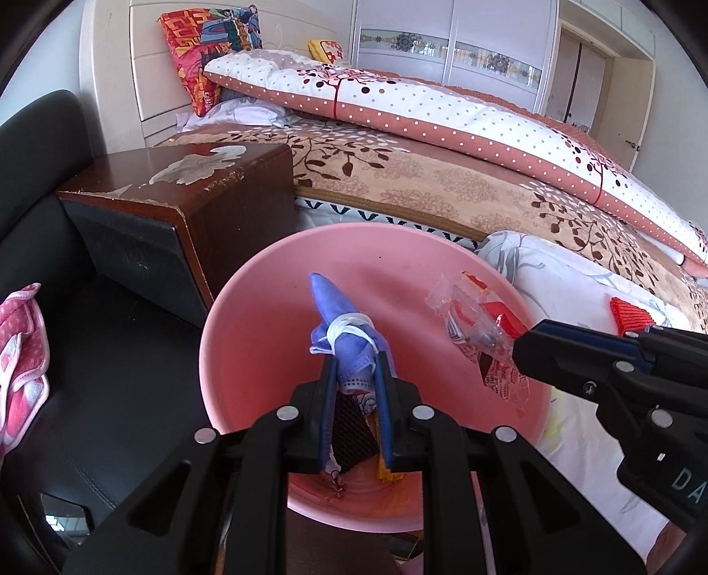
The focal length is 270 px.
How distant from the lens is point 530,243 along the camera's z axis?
0.29 metres

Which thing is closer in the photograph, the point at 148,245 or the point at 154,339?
the point at 148,245

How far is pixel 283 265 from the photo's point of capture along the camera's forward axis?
210 millimetres

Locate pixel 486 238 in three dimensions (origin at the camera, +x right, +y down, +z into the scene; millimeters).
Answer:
(172, -70, 325)

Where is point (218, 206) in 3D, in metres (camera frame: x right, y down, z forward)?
(-0.120, -0.075, 0.211)

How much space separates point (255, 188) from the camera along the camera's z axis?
25.4 centimetres

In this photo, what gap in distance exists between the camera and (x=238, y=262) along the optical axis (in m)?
0.27

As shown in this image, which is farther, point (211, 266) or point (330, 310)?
point (211, 266)

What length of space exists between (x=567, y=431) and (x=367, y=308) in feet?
0.73

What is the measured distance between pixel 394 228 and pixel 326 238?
59mm

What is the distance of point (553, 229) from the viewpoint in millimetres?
332

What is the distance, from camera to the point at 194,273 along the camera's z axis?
0.22m

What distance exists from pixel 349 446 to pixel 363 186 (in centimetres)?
33.2

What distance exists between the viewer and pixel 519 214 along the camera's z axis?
34.1cm

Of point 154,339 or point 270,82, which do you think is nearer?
point 154,339

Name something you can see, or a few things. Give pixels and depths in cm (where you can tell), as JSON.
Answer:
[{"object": "rolled blue face mask", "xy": [343, 341], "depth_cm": 12.9}, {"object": "clear-and-red snack wrapper", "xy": [474, 319]}, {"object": "pink bin", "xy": [248, 310], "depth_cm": 18.2}]

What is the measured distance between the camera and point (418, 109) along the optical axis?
44.1 centimetres

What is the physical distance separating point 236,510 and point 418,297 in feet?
0.80
